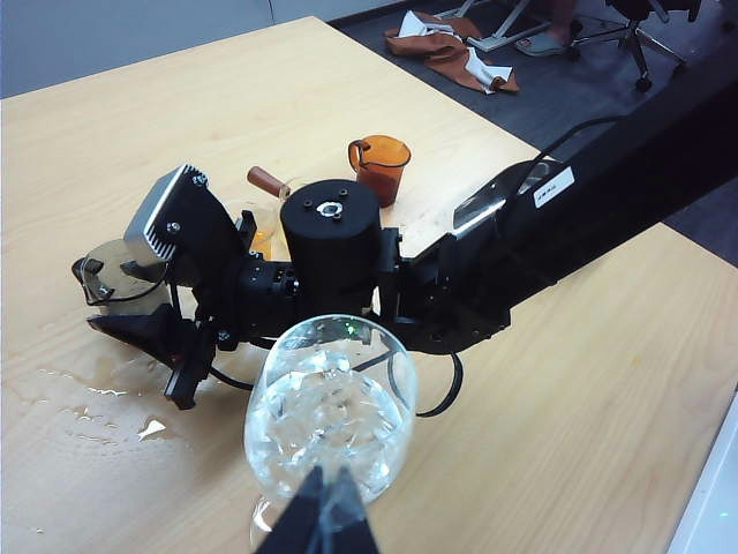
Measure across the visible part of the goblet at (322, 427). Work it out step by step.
Physical span ≈ 7.5 cm
Opposite edges: (244, 433), (412, 422)
Apparent span = √((412 − 244)² + (433 − 422)²) = 168 px
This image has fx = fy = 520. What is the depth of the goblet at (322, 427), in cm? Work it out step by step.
Depth = focal length × physical span ÷ apparent span = 520 × 7.5 ÷ 168 = 23.2 cm
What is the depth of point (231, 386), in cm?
42.4
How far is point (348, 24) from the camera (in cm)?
266.5
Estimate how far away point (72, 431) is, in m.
0.381
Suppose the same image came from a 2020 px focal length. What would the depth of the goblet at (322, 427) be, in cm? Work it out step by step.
Depth = focal length × physical span ÷ apparent span = 2020 × 7.5 ÷ 168 = 90.2 cm
